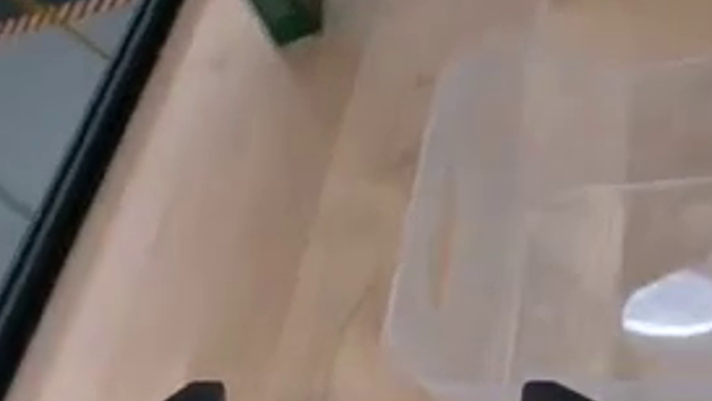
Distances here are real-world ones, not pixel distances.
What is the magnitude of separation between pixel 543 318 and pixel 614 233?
1.74 inches

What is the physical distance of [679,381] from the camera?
11.24 inches

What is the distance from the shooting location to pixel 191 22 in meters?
0.57

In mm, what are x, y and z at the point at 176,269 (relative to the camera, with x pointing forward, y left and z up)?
(424, 92, -35)

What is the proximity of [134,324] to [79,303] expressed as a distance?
0.152 ft

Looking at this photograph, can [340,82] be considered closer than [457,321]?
No

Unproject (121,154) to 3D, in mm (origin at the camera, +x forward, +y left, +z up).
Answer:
(508, 143, 27)

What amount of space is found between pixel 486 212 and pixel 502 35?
0.359ft

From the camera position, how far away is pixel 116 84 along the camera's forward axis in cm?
52.8

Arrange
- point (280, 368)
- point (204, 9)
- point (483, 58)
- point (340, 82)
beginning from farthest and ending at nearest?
point (204, 9) > point (340, 82) > point (483, 58) > point (280, 368)

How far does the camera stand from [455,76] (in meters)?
0.43

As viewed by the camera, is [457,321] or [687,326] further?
[457,321]

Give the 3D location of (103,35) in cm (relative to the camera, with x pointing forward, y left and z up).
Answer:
(247.3, 74.1, 48.0)

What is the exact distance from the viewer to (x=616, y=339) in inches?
11.98

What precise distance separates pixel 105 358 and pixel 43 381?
40mm

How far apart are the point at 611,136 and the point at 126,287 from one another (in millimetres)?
246

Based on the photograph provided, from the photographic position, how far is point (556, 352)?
0.31m

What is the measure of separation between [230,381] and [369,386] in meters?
0.07

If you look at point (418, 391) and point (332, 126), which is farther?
point (332, 126)

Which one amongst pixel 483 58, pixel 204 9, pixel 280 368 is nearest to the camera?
pixel 280 368

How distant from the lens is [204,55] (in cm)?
53.7

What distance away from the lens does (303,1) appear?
1.597 ft

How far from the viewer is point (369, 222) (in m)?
0.39
